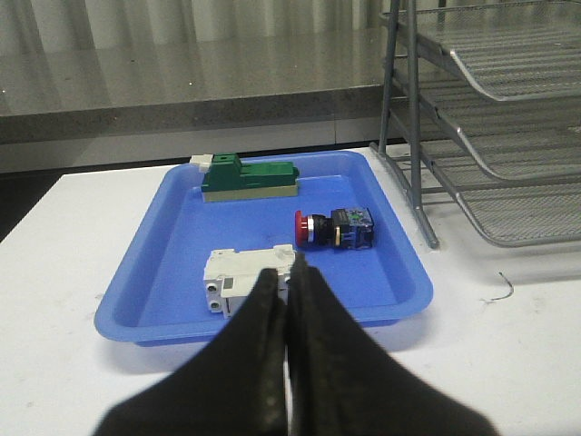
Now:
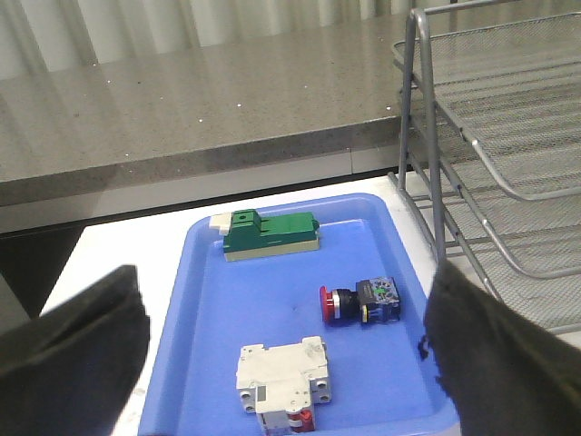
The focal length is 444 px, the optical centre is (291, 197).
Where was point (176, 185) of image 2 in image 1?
[160, 138]
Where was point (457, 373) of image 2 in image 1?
on the gripper
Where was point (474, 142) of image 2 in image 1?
[452, 52]
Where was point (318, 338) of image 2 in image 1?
[289, 245]
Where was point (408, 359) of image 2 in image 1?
[377, 274]
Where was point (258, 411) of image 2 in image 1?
[223, 298]
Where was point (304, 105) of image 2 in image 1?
[293, 77]
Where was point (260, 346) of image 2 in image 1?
[231, 250]
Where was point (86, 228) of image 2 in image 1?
[64, 175]
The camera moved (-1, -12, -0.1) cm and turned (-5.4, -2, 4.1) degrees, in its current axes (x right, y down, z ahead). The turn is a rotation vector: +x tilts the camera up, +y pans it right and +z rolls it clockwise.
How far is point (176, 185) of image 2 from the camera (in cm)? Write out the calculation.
Match in image 1: (160, 138)
Lens distortion: small
Corrected for the turn = (160, 138) rotated by (5.4, 2, -4.1) degrees = (169, 105)
Parallax in y = 105 - 185 = -80 px
Pixels from centre = 105 - 197 = -92 px
Depth = (focal length * move down - pixels from centre * move ahead) / parallax = (444 * (-12) - (-92) * (-0.1)) / (-80) = (-5328 - 9.2) / (-80) = -5337.2 / (-80) = 66.7 cm
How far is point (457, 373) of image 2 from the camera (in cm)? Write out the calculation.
Match in image 1: it moves with the camera, so can't triangulate
Estimated depth: about 9.4 cm
